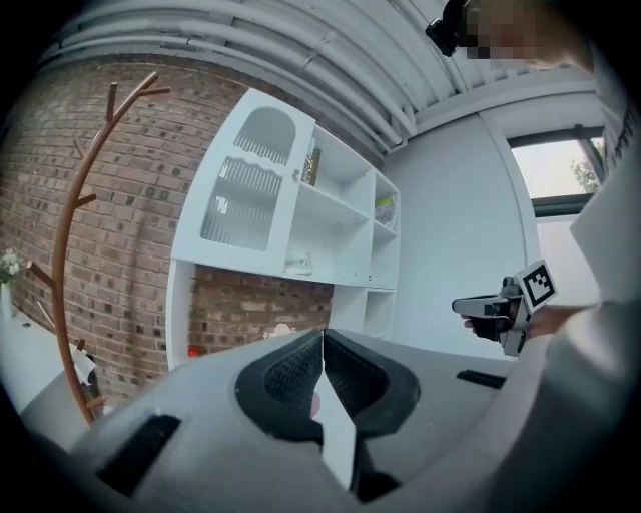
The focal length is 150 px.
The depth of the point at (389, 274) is 861 mm.
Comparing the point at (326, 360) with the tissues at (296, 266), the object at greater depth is the tissues at (296, 266).
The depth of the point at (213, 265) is 331 mm.
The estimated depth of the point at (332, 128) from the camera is 1027 mm.
